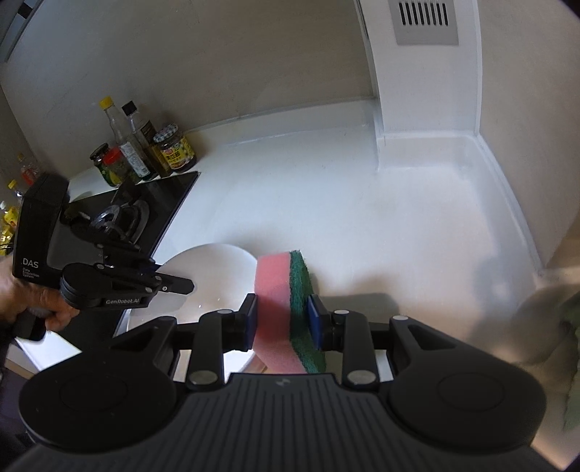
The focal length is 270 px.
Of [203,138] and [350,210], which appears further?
[203,138]

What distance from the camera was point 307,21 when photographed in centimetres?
35.2

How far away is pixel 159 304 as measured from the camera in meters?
0.26

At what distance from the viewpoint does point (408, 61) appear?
255 mm

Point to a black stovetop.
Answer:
[152, 203]

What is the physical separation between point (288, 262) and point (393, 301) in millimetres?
165

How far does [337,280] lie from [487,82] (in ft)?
1.03

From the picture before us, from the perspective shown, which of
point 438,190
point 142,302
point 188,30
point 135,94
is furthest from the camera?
point 135,94

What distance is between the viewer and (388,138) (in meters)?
0.34

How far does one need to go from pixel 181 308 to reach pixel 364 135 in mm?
410

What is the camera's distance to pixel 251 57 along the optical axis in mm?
426

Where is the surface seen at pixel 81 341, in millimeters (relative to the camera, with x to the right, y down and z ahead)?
(-328, 171, 325)

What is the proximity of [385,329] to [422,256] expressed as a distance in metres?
0.22

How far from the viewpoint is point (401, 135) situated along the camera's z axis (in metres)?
0.34

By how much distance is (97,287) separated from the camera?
18.4 centimetres

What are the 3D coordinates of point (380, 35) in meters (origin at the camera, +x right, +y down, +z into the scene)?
(0.116, -0.238, 0.239)

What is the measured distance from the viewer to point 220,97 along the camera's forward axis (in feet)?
1.66

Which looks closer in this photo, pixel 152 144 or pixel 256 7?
pixel 256 7
